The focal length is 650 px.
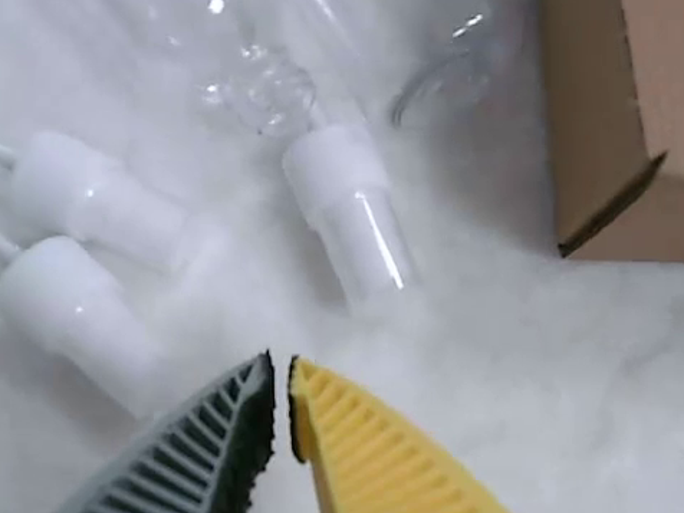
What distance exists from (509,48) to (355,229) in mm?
76

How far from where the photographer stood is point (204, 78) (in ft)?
0.574

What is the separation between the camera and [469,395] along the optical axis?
0.151 m

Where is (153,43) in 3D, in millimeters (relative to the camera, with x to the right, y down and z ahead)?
(-52, -59, 178)

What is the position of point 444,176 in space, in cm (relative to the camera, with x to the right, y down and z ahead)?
(2.6, -2.1, 16.7)

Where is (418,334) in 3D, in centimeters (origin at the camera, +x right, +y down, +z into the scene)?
(1.8, 1.8, 15.5)

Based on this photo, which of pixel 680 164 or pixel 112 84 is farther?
pixel 112 84

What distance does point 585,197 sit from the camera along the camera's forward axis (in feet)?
0.452

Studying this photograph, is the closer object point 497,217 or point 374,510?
point 374,510

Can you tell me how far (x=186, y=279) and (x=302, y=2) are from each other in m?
0.086

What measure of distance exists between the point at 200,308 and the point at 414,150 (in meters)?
0.068

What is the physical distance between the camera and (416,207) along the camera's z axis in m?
0.165

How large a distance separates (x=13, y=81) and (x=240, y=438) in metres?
0.126

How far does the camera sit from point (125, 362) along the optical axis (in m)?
0.136

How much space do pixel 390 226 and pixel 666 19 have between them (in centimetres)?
6.4

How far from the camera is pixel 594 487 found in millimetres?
145

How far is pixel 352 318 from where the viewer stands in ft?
0.510

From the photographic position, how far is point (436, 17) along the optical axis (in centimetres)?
18.2

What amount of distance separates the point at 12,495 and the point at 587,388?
5.18 inches

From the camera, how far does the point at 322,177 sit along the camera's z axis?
0.471ft
